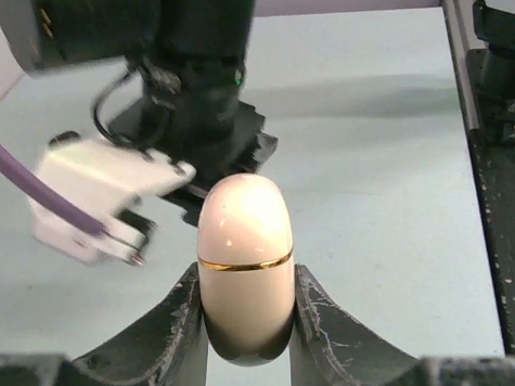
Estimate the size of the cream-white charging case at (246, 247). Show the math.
Actual size ≈ 4.5 cm
Endpoints: (246, 174), (246, 364)
Apparent size = 364 − 174 = 190 px
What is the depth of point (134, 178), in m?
0.232
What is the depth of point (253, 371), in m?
0.394
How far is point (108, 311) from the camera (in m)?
0.455
